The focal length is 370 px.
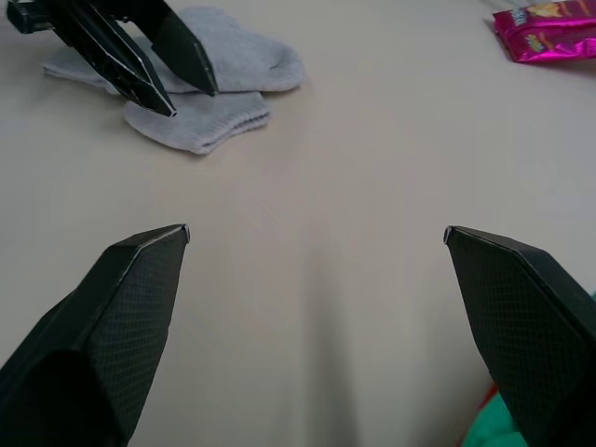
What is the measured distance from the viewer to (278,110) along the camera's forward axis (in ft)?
0.85

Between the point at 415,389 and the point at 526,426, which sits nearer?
the point at 526,426

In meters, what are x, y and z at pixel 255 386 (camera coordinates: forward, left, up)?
(0.133, 0.016, -0.060)

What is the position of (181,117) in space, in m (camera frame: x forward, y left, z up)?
(0.230, 0.074, 0.065)

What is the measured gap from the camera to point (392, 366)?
0.487 ft

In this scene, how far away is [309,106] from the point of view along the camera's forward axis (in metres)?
0.27

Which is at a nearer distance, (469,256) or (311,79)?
(469,256)

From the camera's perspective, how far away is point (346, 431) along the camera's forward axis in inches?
5.12

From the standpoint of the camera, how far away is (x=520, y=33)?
1.476ft

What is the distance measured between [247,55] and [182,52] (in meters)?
0.07

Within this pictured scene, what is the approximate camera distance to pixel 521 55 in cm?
42.0

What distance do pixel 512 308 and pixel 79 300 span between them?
0.08 metres

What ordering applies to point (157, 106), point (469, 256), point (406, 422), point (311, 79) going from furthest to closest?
point (311, 79)
point (157, 106)
point (406, 422)
point (469, 256)

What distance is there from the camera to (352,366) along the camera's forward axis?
0.480ft

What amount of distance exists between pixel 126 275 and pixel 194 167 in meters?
0.15

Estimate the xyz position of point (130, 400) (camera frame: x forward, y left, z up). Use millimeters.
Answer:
(66, 31, -33)

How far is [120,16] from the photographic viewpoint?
22.5cm

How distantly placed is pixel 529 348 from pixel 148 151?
202 mm

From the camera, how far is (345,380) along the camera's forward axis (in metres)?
0.14

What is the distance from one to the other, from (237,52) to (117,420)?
0.918ft

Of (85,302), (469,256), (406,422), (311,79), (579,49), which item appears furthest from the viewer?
(579,49)

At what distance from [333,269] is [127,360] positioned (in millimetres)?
120

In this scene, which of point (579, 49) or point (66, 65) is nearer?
point (66, 65)
